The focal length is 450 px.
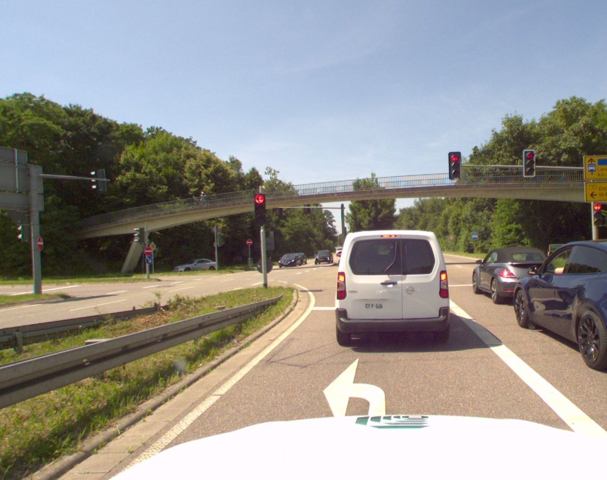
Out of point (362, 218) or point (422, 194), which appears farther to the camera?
point (362, 218)

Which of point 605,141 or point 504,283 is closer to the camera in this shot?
point 504,283

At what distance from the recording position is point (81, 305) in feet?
57.9

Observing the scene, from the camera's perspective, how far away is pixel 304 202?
4137 cm

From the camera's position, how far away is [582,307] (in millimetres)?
5255

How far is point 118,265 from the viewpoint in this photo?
175ft

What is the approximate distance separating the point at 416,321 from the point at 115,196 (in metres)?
54.2

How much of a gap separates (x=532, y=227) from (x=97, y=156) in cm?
5089

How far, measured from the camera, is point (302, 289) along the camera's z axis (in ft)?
56.4

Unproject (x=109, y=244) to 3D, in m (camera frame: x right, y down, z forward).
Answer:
(-23.46, 0.59, 61.93)

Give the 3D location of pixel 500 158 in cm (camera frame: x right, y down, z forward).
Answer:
(1673, -683, 3563)

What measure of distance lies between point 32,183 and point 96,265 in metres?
34.7

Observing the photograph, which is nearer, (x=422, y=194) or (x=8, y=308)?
(x=8, y=308)

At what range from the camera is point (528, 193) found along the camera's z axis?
106 feet

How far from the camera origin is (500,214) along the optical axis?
4436 cm

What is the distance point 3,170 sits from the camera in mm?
21535

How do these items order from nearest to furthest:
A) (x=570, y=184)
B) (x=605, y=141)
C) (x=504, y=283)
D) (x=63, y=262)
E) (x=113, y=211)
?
(x=504, y=283) < (x=570, y=184) < (x=605, y=141) < (x=63, y=262) < (x=113, y=211)

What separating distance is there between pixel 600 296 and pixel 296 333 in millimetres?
5057

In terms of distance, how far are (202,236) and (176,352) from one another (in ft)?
171

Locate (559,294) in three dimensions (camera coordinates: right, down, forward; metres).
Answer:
(3.69, 0.78, 5.90)

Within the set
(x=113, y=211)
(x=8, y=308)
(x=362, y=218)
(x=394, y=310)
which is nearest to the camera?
(x=394, y=310)

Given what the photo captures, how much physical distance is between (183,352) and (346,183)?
3283 cm

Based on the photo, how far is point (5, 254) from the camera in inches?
1944
